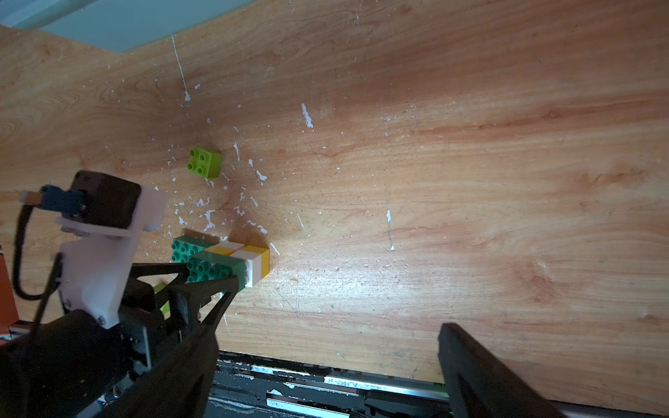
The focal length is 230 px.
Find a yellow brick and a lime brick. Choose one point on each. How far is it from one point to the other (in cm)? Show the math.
Yellow brick: at (259, 250), depth ~ 29.7 cm
Lime brick: at (205, 160), depth ~ 29.4 cm
Gap in the image plane ~ 12.4 cm
Depth gap = 29.7 - 29.4 = 0.3 cm
Total distance = sqrt(gap in the image plane**2 + depth gap**2) = sqrt(12.4**2 + 0.3**2) = 12.4 cm
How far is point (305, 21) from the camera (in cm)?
25.4
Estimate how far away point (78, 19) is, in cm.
24.4
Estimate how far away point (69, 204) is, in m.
0.14
